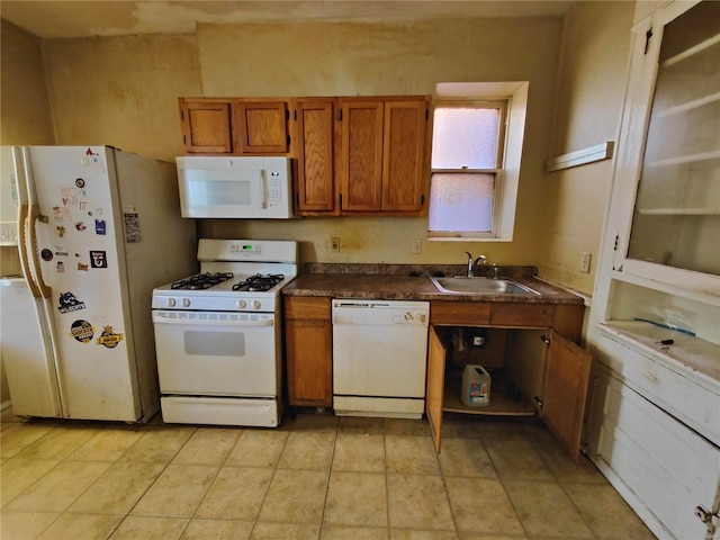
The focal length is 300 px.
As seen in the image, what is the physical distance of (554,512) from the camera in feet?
4.62

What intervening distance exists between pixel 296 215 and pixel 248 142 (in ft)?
1.99

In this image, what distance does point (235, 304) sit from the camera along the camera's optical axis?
5.91 ft

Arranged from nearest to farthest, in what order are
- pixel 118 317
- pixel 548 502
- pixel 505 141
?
pixel 548 502, pixel 118 317, pixel 505 141

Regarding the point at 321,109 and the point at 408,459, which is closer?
the point at 408,459

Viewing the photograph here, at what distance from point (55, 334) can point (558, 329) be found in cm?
312

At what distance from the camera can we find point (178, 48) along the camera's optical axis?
2.33 metres

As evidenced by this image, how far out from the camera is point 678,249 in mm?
1419

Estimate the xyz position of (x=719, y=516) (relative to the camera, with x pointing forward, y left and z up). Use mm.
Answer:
(1065, -1293, -889)

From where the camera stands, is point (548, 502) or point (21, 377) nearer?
point (548, 502)

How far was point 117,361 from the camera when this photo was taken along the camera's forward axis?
6.12ft

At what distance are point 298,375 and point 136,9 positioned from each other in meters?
2.72

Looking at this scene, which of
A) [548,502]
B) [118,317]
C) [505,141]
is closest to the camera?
[548,502]

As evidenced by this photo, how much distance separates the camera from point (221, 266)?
239 cm

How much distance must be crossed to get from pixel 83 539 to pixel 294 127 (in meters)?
2.42

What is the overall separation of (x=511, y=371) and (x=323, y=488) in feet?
5.59

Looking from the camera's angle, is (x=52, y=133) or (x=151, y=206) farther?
(x=52, y=133)

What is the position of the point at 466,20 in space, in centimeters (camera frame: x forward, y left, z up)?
(210, -75, 177)

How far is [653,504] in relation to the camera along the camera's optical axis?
1.32 meters

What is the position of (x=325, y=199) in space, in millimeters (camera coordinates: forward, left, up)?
(2168, 251, 515)

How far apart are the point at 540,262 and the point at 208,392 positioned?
2.59 m

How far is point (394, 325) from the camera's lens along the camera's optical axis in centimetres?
190

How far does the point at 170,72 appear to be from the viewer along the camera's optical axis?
2.36m
